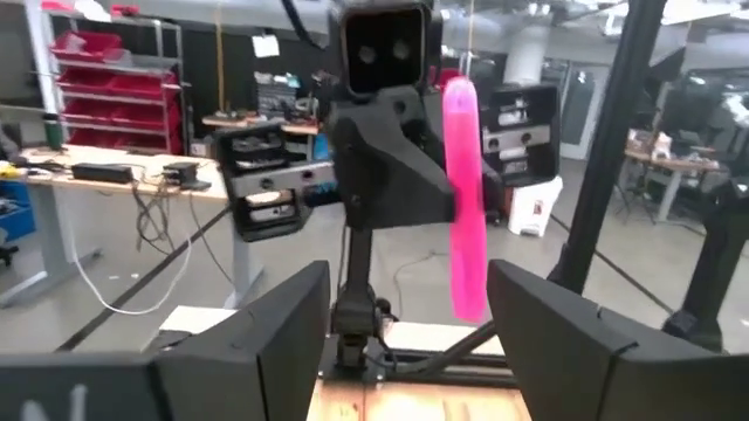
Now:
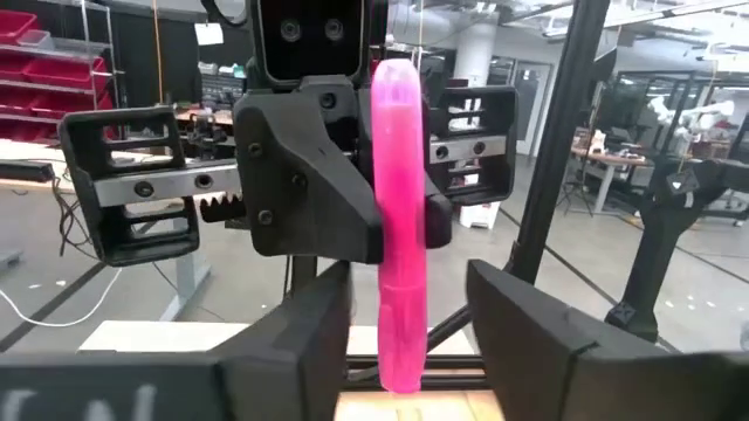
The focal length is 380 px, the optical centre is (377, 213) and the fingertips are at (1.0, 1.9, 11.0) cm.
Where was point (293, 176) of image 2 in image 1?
[378, 167]
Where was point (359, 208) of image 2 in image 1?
[437, 183]
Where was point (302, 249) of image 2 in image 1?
[386, 223]
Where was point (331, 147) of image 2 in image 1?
[407, 144]
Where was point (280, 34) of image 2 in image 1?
[359, 57]
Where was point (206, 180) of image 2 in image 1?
[309, 175]
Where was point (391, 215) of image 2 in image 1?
[459, 188]
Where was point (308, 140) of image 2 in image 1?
[389, 140]
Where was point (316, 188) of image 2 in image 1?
[398, 175]
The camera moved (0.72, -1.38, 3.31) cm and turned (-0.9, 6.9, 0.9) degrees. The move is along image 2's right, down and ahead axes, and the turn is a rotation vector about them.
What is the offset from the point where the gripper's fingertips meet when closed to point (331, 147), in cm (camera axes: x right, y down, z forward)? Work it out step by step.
In image 1: (407, 144)
Lens distortion: small
With the camera's turn undone = (407, 144) rotated by (0.9, -6.9, -0.9) degrees = (360, 138)
Parallax in x = 360 - 331 = 29 px
Pixels from centre = 360 - 377 = -17 px
Depth = (focal length * move right - pixels from centre * move ahead) / parallax = (380 * 0.72 - (-17) * 3.31) / 29 = (273.6 - (-56.27)) / 29 = 329.87 / 29 = 11.4 cm
Right of the camera = (x - centre x) * depth / focal length = (331 - 377) * 11.4 / 380 = -1.4 cm
Down from the camera = (y - centre y) * depth / focal length = (147 - 213) * 11.4 / 380 = -2.0 cm
From the fingertips = (right, down, depth) - fingertips = (-1.4, -2.0, 11.4) - (1.0, 1.9, 11.0) = (-2.4, -3.9, 0.4) cm
Is that point where the fingertips would close? no
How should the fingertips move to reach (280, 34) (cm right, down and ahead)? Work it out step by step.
In image 1: (359, 57)
Lens distortion: small
With the camera's turn undone = (359, 57) rotated by (0.9, -6.9, -0.9) degrees = (310, 48)
Parallax in x = 310 - 280 = 30 px
Pixels from centre = 310 - 377 = -67 px
Depth = (focal length * move right - pixels from centre * move ahead) / parallax = (380 * 0.72 - (-67) * 3.31) / 30 = (273.6 - (-221.77)) / 30 = 495.37 / 30 = 16.5 cm
Right of the camera ~ -4.3 cm
Down from the camera ~ -7.9 cm
From the fingertips = (right, down, depth) - fingertips = (-4.3, -7.9, 16.5) - (1.0, 1.9, 11.0) = (-5.3, -9.8, 5.5) cm
Is that point where the fingertips would close? no
